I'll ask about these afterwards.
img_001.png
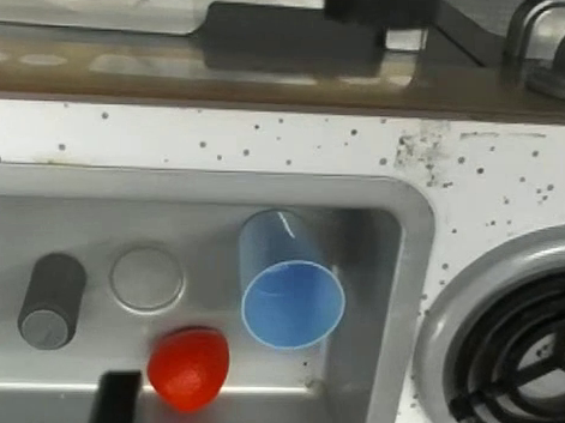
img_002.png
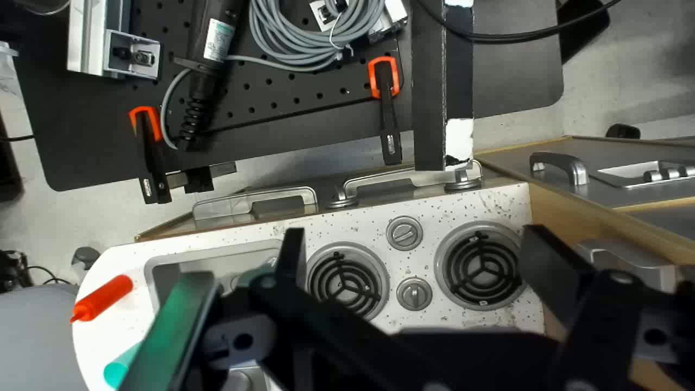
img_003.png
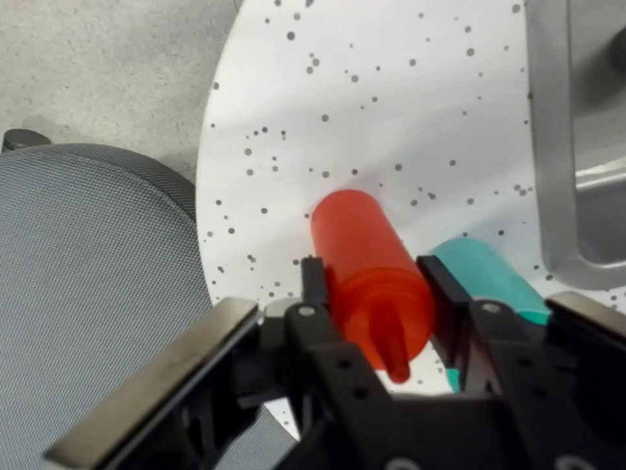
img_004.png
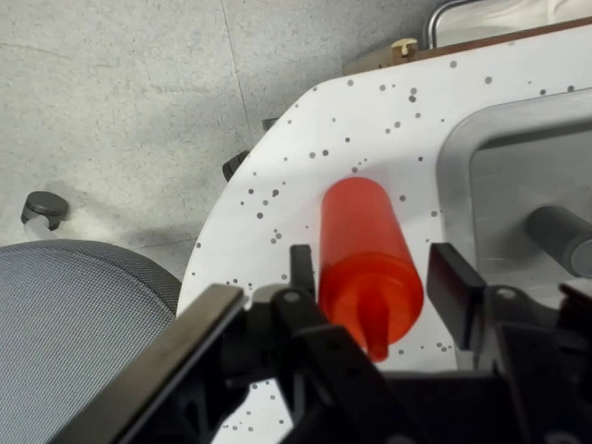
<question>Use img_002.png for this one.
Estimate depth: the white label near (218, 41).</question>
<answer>Its depth is about 39.7 cm.</answer>
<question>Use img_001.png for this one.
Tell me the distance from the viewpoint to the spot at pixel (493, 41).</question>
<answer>Around 51.3 cm.</answer>
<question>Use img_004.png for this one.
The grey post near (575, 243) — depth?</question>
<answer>Roughly 23.7 cm.</answer>
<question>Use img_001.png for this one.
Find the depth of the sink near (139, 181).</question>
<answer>Around 36.5 cm.</answer>
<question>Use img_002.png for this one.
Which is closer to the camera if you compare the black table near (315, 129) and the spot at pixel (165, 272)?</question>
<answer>Closer: the black table near (315, 129)</answer>
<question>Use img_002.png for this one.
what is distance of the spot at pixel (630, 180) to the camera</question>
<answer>The spot at pixel (630, 180) sits about 47.3 cm away.</answer>
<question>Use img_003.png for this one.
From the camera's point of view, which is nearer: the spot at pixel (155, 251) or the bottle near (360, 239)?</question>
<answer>The bottle near (360, 239), I think.</answer>
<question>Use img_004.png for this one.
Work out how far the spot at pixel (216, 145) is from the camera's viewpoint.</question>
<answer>About 77.1 cm.</answer>
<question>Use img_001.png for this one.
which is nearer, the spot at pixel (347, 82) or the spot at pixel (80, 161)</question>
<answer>Closer: the spot at pixel (80, 161)</answer>
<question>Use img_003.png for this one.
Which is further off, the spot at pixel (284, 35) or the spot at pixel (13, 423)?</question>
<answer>It would be the spot at pixel (13, 423).</answer>
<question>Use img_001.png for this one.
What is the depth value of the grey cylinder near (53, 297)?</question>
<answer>Around 40.9 cm.</answer>
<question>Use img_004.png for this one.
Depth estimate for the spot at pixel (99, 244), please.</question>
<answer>Estimated at 38.3 cm.</answer>
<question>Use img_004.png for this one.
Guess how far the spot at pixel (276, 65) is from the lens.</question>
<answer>It's about 72.5 cm away.</answer>
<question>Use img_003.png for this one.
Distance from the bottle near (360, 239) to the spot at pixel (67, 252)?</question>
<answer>approx 25.7 cm</answer>
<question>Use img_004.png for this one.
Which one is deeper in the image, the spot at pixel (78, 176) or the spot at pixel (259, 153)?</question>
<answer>The farther one is the spot at pixel (78, 176).</answer>
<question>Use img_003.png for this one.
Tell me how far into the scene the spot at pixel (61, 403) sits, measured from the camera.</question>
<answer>Somewhere near 39.3 cm.</answer>
